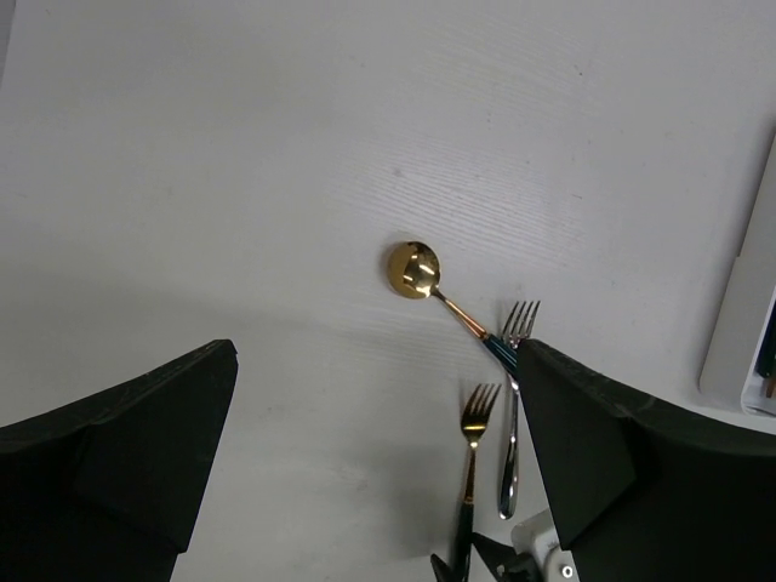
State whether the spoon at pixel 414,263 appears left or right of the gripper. The spoon at pixel 414,263? right.
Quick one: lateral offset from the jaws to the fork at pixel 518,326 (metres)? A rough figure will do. Probably 0.11 metres right.
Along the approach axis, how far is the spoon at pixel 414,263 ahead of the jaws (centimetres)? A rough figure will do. Roughly 15 centimetres ahead of the tips.
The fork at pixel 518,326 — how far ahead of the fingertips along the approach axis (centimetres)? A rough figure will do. Still 14 centimetres.
